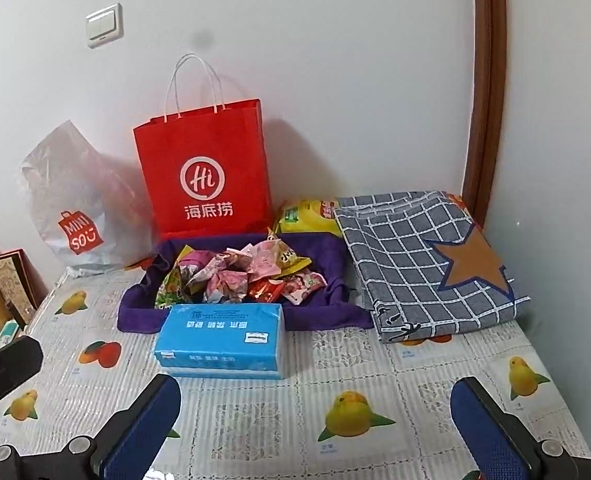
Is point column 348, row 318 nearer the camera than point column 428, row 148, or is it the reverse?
point column 348, row 318
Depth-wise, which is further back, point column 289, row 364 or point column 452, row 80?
point column 452, row 80
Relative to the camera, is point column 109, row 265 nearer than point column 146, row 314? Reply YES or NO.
NO
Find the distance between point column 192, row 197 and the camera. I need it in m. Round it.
0.57
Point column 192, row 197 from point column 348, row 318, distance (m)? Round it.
0.36
